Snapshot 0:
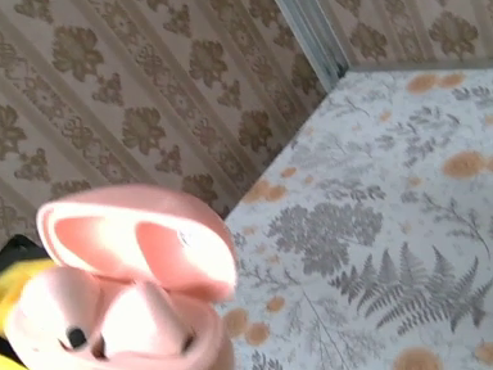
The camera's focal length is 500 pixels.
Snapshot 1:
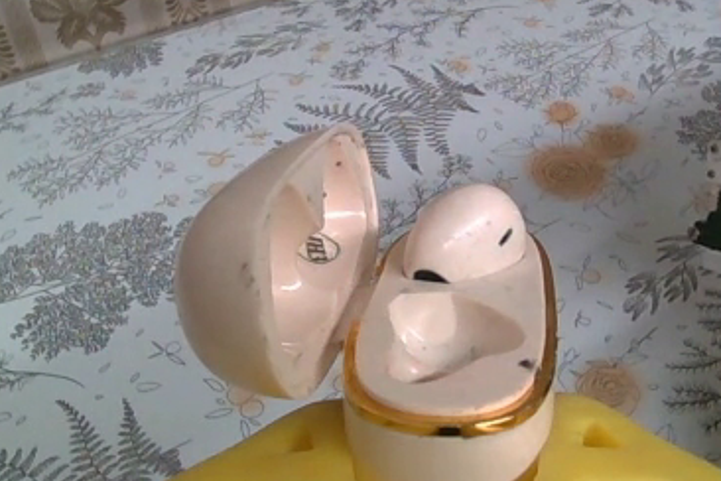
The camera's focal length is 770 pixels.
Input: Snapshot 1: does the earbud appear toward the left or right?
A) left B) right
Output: B
